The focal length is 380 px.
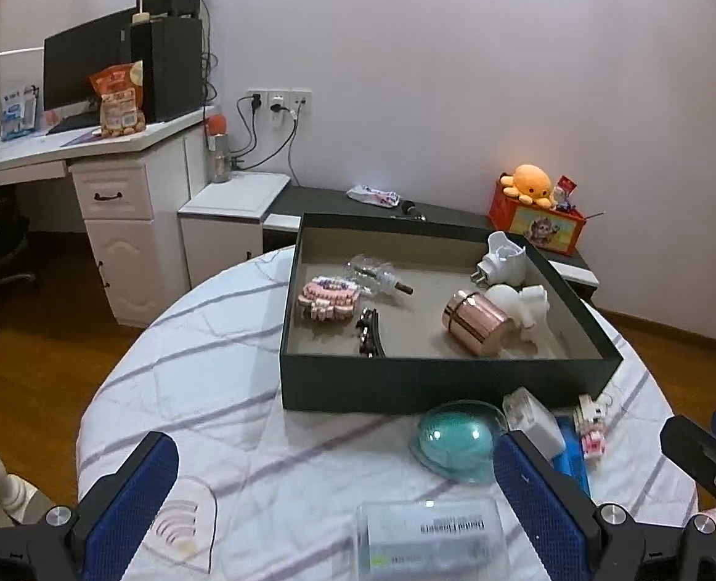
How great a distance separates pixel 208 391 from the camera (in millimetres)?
267

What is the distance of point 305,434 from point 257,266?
0.22 metres

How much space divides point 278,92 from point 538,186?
0.98m

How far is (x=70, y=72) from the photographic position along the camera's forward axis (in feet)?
3.34

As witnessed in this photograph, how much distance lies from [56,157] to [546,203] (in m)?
1.62

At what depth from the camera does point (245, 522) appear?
190 mm

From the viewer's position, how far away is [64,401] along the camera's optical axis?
94.5 cm

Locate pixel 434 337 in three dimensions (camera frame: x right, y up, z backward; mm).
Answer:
(71, -43, -346)

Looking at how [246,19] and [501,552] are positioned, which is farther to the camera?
[246,19]

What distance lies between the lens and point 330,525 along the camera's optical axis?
0.20 metres

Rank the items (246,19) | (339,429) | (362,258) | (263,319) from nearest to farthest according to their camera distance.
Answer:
1. (339,429)
2. (263,319)
3. (362,258)
4. (246,19)

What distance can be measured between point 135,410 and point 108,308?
55.03 inches

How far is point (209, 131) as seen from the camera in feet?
4.02

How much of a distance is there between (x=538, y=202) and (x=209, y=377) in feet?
4.04

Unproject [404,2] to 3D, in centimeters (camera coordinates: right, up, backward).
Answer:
(17.9, 100.7, -103.4)

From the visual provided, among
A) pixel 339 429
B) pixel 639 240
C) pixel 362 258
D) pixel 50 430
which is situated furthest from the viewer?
pixel 639 240

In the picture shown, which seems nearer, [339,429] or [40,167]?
[339,429]

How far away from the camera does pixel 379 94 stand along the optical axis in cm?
124.7

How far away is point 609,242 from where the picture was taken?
1.46m

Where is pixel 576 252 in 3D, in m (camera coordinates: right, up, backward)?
(0.860, 0.167, -1.315)

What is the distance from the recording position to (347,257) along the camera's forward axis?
440mm

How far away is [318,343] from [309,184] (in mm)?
1249
